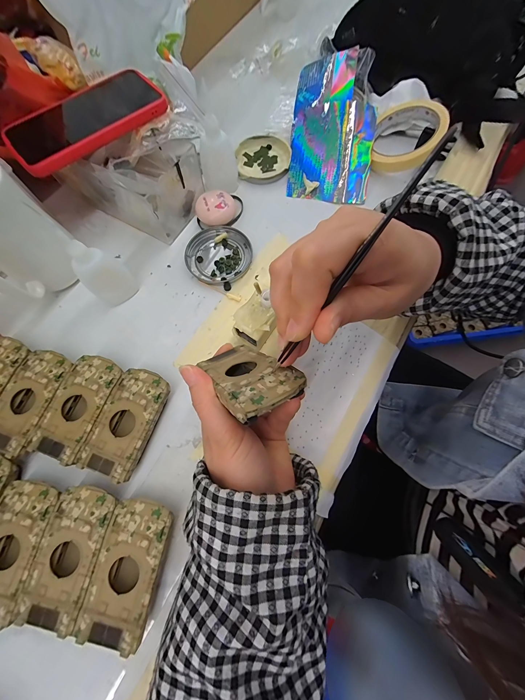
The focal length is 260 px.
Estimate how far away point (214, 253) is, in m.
0.315
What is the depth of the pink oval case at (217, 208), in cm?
32.9
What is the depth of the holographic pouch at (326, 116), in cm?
34.3
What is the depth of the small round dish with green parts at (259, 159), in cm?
36.4
